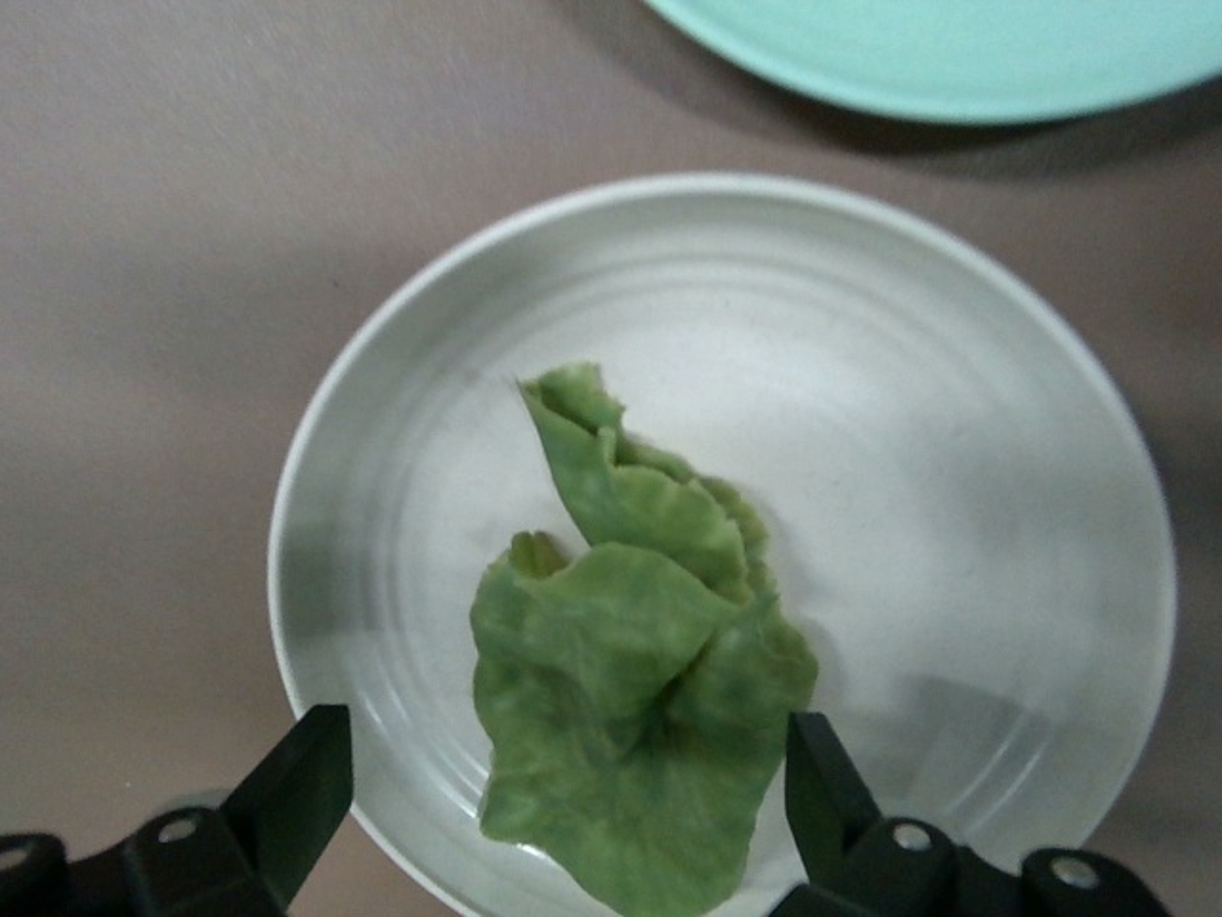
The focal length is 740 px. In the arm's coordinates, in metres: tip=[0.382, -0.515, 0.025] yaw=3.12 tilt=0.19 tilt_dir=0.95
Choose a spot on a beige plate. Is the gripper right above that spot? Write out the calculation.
Beige plate: at (919, 440)
Spot straight below the gripper: (578, 718)
Gap right in the picture: about 0.077 m
Gap up in the picture: about 0.064 m
Picture right, in the arm's axes = (cos(yaw), sin(yaw)) = (cos(3.12), sin(3.12)) = (-1.000, 0.022)
Picture up, in the arm's axes = (-sin(yaw), cos(yaw)) = (-0.022, -1.000)
Move = gap right * picture right + gap up * picture up = 0.077 * (-1.000, 0.022) + 0.064 * (-0.022, -1.000) = (-0.078, -0.062) m
New position = tip + move = (0.382, -0.515) + (-0.078, -0.062) = (0.304, -0.577) m
Distance to move = sqrt((-0.078)^2 + (-0.062)^2) = 0.100 m
Lined up (within 0.02 m)? 0.100 >= 0.02, so no
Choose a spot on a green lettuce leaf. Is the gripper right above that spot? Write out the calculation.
Green lettuce leaf: at (640, 669)
Spot straight below the gripper: (578, 718)
Gap right in the picture: about 0.017 m
Gap up in the picture: about 0.021 m
Picture right, in the arm's axes = (cos(yaw), sin(yaw)) = (cos(3.12), sin(3.12)) = (-1.000, 0.022)
Picture up, in the arm's axes = (-sin(yaw), cos(yaw)) = (-0.022, -1.000)
Move = gap right * picture right + gap up * picture up = 0.017 * (-1.000, 0.022) + 0.021 * (-0.022, -1.000) = (-0.017, -0.021) m
New position = tip + move = (0.382, -0.515) + (-0.017, -0.021) = (0.365, -0.536) m
Distance to move = sqrt((-0.017)^2 + (-0.021)^2) = 0.027 m
Lined up (within 0.02 m)? 0.027 >= 0.02, so no
